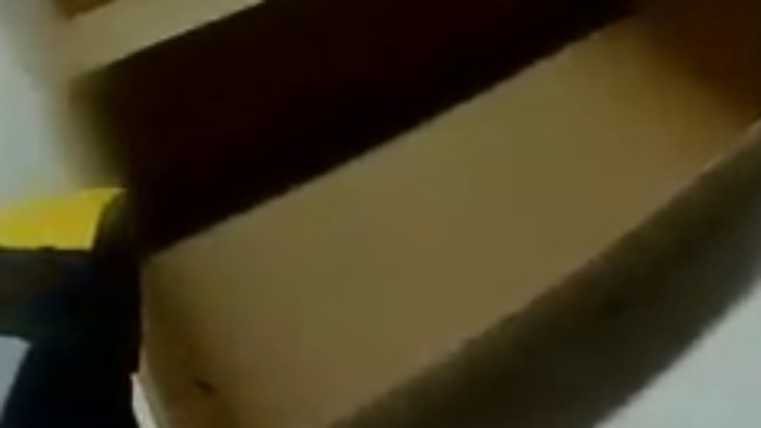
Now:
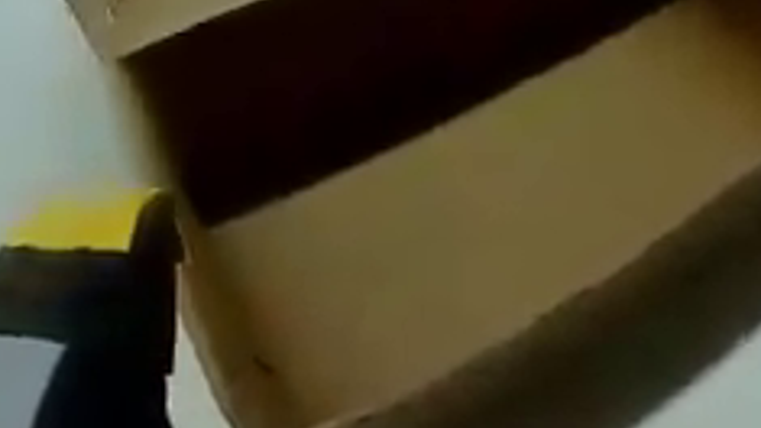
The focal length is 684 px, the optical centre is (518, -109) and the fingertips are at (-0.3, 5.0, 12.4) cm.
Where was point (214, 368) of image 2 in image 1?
[154, 390]
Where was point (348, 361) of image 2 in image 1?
[287, 382]
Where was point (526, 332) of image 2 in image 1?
[457, 354]
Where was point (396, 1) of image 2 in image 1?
[334, 25]
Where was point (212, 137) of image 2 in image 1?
[156, 163]
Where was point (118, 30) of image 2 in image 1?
[63, 56]
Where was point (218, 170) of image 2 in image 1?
[162, 196]
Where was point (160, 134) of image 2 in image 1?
[106, 160]
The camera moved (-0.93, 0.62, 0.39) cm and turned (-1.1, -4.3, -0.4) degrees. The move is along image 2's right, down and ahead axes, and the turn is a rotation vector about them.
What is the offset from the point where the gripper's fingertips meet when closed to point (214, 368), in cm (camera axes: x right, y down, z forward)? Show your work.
Same point in image 1: (154, 390)
Lens distortion: too large to triangulate
Estimated depth: about 12.9 cm
Right of the camera: about -7.7 cm
Down from the camera: about 12.0 cm
Offset = (right, down, depth) - fingertips = (-7.7, 12.0, 12.9) - (-0.3, 5.0, 12.4) = (-7.4, 7.0, 0.5) cm
Would closing now pinch that exact spot? no
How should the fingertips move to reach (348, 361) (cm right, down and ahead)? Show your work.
Same point in image 1: (287, 382)
Lens distortion: too large to triangulate
Estimated depth: about 20.4 cm
Right of the camera: about -6.3 cm
Down from the camera: about 17.4 cm
Offset = (right, down, depth) - fingertips = (-6.3, 17.4, 20.4) - (-0.3, 5.0, 12.4) = (-6.0, 12.4, 8.0) cm
Would closing now pinch that exact spot? no
